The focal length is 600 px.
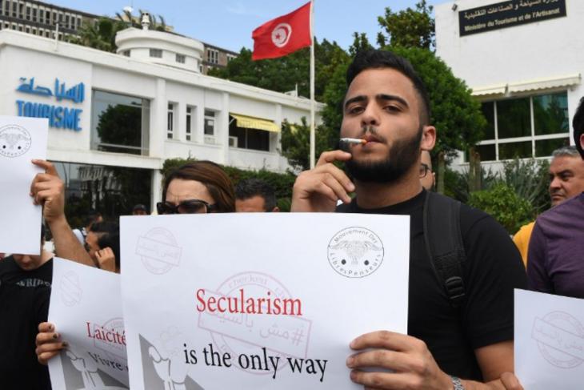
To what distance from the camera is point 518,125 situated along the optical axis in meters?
21.1

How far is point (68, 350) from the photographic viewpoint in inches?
83.0

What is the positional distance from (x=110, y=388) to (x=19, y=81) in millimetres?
18669

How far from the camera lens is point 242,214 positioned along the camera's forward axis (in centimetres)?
153

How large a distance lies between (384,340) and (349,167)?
0.60 meters

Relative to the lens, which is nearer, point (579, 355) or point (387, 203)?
point (579, 355)

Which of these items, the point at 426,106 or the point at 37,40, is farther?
the point at 37,40

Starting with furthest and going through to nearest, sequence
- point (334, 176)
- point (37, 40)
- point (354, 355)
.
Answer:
point (37, 40), point (334, 176), point (354, 355)

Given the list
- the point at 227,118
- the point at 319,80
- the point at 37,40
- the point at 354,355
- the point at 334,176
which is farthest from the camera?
the point at 319,80

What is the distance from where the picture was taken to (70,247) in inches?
98.6

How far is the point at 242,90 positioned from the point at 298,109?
3689mm

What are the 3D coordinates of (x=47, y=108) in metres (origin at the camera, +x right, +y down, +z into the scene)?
(-7.79, -2.75, 19.06)

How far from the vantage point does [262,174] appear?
2466 cm

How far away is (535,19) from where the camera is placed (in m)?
20.8

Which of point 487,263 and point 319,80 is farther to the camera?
point 319,80

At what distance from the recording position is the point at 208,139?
24891mm

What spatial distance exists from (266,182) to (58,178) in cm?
324

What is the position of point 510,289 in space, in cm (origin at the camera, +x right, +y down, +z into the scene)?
(59, 25, 161)

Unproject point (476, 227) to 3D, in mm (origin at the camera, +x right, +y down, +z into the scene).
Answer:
(507, 90, 1645)

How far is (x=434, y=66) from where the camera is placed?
20.4m

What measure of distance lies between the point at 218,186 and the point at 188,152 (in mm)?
21180

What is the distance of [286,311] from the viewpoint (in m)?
1.48

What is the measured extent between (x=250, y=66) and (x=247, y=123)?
14461mm
